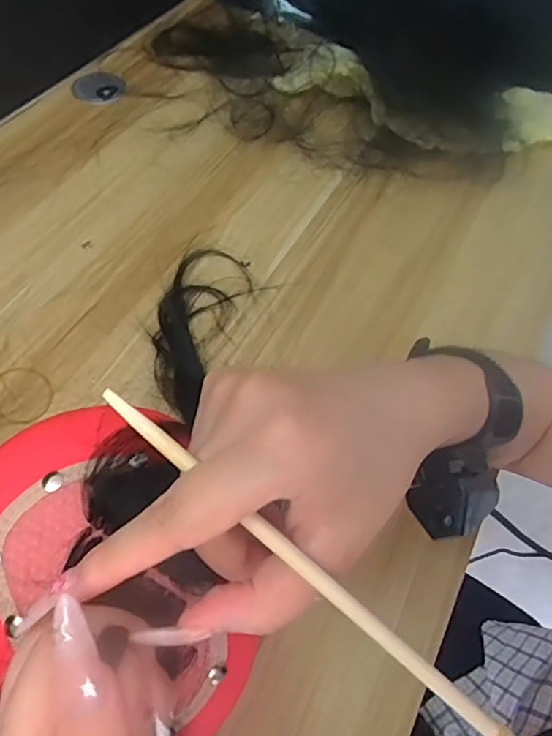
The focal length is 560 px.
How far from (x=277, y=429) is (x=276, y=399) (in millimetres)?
12

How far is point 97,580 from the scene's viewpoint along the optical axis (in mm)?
166

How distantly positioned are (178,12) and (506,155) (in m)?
0.478

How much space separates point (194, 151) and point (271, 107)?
0.104 metres

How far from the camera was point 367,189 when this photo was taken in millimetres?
577

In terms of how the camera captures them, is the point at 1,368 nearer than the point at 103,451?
No

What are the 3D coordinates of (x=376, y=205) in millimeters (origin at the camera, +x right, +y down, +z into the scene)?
(103, -166, 572)

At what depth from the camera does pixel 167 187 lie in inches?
22.23

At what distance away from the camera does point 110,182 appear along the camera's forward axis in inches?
21.94

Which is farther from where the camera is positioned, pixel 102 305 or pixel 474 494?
pixel 102 305

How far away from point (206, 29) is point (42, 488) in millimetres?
692

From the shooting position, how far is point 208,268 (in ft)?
1.652

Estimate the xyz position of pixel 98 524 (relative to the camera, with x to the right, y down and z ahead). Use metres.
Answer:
(-0.081, 0.071, 0.253)

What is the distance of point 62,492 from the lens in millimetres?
260

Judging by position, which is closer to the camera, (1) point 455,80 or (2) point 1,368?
(2) point 1,368

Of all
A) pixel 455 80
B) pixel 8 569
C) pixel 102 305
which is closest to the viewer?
pixel 8 569

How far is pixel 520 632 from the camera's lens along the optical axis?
488 mm

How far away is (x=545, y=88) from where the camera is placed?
2.106 feet

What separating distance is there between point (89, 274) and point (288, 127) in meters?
0.283

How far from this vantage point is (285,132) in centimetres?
61.5

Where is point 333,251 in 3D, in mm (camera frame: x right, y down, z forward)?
(55, -112, 535)

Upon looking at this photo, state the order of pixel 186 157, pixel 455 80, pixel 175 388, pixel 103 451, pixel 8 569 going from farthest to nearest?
pixel 455 80 → pixel 186 157 → pixel 175 388 → pixel 103 451 → pixel 8 569

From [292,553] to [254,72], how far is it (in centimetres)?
67.6
